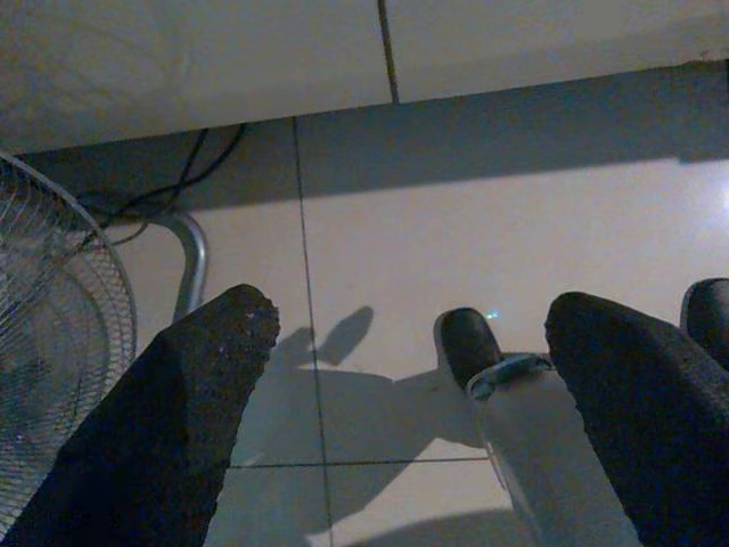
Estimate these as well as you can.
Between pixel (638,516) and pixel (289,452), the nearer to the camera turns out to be pixel (638,516).
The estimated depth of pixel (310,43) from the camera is 15.7 in.
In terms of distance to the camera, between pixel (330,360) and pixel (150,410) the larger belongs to pixel (330,360).
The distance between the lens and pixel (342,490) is 24.6 in.
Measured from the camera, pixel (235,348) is 3.3 in away.
